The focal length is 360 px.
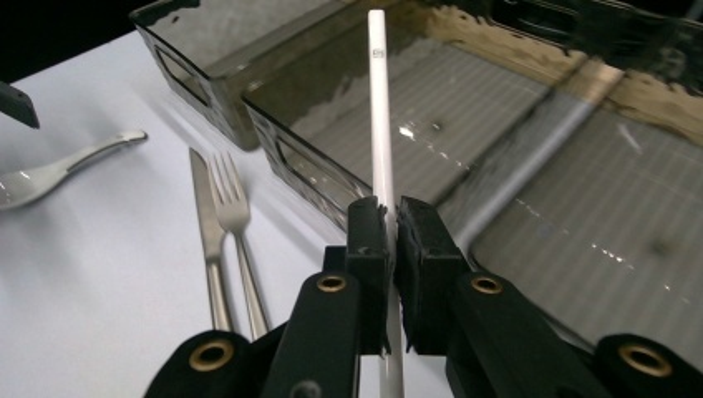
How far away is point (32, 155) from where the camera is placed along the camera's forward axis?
13.38 inches

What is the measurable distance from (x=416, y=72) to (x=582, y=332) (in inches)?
10.46

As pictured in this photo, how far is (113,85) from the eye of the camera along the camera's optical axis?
0.396 meters

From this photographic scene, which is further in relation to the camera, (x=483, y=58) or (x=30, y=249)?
(x=483, y=58)

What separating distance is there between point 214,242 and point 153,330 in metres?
0.067

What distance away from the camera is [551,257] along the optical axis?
0.232 m

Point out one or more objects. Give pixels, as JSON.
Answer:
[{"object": "thin white plastic stick", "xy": [380, 106]}]

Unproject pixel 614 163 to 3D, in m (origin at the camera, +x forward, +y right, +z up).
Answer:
(0.273, 0.201, 0.027)

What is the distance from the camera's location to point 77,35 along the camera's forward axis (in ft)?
1.514

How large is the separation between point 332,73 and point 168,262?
193mm

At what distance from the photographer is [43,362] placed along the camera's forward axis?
222 mm

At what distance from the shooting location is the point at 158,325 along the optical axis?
22.8 cm

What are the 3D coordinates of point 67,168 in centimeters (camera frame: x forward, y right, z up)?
(31.0, -24.6, 2.7)

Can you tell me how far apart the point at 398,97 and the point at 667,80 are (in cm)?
20.9

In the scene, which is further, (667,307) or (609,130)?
(609,130)

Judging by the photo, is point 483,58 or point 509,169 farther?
point 483,58

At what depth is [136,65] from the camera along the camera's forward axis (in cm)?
41.6

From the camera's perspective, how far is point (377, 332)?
2.93 inches
